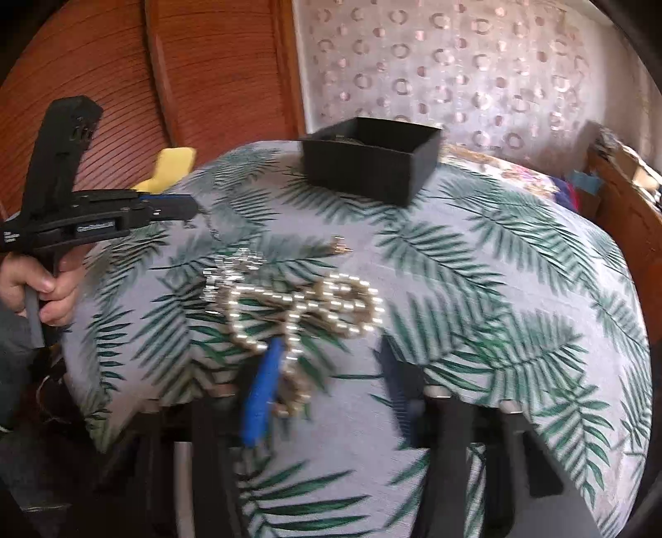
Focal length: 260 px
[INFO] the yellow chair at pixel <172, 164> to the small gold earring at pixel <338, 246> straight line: 617 mm.
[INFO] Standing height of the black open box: 59 mm.
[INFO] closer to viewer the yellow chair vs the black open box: The black open box.
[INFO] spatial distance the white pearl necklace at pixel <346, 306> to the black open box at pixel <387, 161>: 139 mm.
